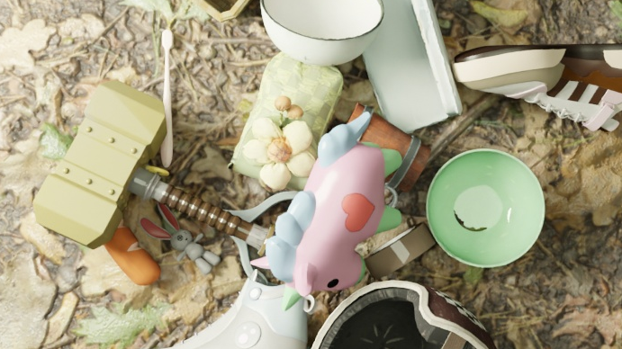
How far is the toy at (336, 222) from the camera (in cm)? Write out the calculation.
Edges: (377, 144), (285, 309)
Actual size ≈ 22.2 cm
Size in pixels = √((377 - 285)² + (309 - 144)²) = 189 px
Focal length ≈ 830 px
Distance from the camera = focal length · actual size / size in pixels = 830 · 22.2 / 189 = 97.5 cm
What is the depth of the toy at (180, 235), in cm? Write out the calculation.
Edges: (141, 217), (207, 274)
Actual size ≈ 11.2 cm
Size in pixels = √((207 - 141)² + (274 - 217)²) = 87 px
Distance from the camera = focal length · actual size / size in pixels = 830 · 11.2 / 87 = 106.9 cm
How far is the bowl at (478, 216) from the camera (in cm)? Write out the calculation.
Edges: (425, 209), (545, 209)
Actual size ≈ 15.5 cm
Size in pixels = 545 - 425 = 120 px
Distance from the camera = focal length · actual size / size in pixels = 830 · 15.5 / 120 = 107.2 cm
